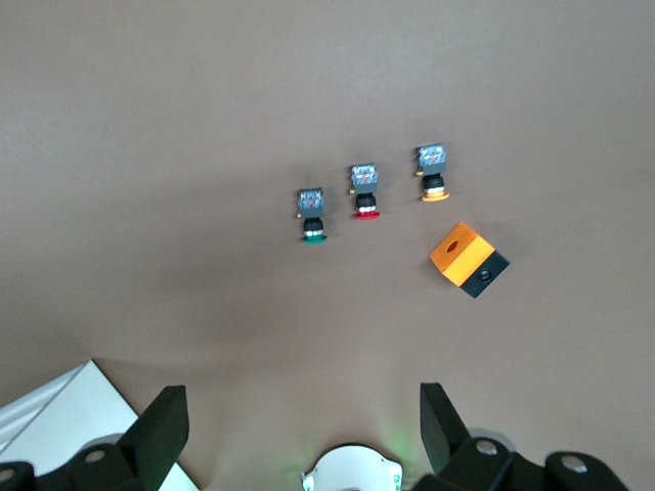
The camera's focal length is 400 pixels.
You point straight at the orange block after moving twenty centimetres right and one centimetre up.
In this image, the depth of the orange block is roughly fifty-four centimetres.
